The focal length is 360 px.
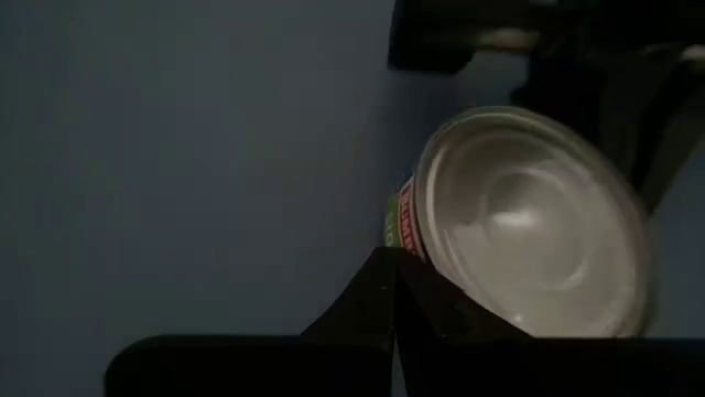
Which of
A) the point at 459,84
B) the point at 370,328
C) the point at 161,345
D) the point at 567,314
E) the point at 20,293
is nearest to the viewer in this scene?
the point at 161,345

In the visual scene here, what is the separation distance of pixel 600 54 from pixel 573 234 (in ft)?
0.189

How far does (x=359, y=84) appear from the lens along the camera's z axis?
0.176 m

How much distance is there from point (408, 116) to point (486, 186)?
6.6 cm

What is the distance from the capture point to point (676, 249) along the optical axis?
0.501 ft

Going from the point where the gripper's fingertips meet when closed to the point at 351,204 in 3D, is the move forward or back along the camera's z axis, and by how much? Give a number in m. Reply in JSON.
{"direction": "forward", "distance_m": 0.041}

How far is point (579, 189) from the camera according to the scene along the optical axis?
119 mm

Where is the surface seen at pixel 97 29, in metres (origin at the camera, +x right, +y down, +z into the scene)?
(-0.128, -0.086, 0.179)

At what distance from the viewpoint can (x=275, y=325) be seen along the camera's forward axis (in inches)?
5.06

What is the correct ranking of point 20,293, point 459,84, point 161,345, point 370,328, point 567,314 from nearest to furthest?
point 161,345 → point 370,328 → point 567,314 → point 20,293 → point 459,84

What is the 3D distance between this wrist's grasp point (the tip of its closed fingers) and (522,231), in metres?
0.044

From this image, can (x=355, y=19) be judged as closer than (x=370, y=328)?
No

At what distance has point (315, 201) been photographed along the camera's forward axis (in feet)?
0.489

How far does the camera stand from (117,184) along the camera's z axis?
5.74 inches

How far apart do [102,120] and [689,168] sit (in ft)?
0.892

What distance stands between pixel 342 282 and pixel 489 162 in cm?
6.8

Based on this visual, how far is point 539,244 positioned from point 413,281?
5.6 centimetres

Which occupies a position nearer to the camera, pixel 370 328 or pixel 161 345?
pixel 161 345

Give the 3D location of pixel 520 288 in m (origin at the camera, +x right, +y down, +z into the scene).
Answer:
(0.049, 0.026, 0.107)

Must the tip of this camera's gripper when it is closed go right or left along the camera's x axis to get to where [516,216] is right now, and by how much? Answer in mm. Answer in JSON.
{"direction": "right", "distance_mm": 42}

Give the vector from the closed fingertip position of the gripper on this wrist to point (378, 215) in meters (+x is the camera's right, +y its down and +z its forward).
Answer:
(-0.001, -0.013, 0.040)

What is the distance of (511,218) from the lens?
0.381 ft

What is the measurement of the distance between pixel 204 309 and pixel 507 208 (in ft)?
0.361

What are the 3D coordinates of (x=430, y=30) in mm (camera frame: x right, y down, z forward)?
(26, -59, 124)

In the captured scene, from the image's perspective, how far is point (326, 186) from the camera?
152 mm

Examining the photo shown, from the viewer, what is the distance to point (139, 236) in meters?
0.138

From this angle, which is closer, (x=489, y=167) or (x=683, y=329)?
(x=489, y=167)
